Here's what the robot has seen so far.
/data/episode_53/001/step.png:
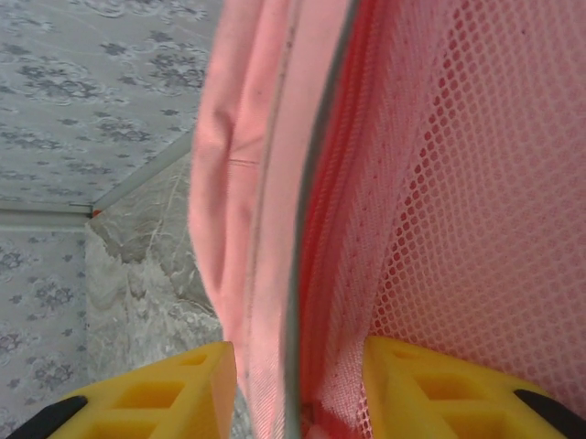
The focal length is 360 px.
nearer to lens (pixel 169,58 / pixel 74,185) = pixel 169,58
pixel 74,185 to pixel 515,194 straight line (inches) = 20.6
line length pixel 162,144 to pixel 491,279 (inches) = 14.1
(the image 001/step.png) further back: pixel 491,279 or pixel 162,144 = pixel 162,144
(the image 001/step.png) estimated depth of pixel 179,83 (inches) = 10.6
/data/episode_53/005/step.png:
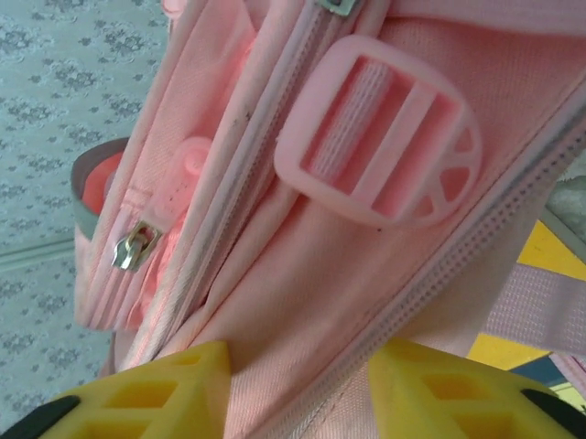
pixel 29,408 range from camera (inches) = 25.0
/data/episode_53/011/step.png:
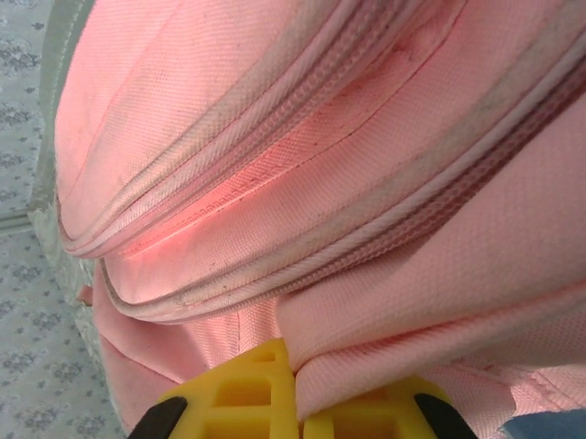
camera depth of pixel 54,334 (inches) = 28.8
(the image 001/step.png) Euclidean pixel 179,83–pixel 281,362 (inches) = 9.6
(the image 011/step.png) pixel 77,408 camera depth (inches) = 27.2
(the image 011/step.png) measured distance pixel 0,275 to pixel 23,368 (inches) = 7.9
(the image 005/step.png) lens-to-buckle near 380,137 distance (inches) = 2.8
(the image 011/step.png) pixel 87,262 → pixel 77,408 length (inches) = 12.7
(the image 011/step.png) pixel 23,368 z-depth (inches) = 26.6
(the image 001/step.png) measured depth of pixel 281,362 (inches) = 3.4
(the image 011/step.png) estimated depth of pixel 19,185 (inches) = 28.5
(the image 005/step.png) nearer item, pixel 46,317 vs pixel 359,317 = pixel 359,317
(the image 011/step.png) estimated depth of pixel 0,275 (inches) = 28.9
